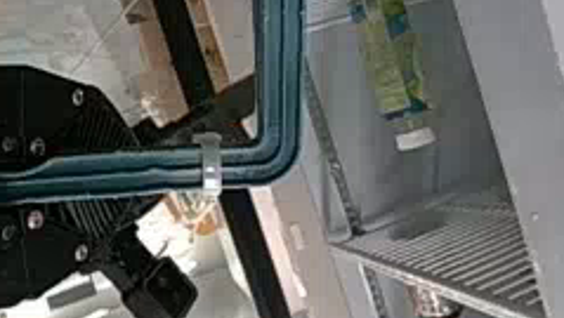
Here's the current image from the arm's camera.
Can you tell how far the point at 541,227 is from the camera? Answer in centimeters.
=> It's roughly 18 centimeters from the lens.
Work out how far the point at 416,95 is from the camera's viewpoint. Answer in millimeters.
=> 478 millimeters.
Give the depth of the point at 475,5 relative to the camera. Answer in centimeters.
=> 18 centimeters.
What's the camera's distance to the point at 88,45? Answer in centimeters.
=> About 75 centimeters from the camera.
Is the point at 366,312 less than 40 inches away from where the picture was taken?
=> Yes
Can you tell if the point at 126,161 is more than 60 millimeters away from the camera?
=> Yes
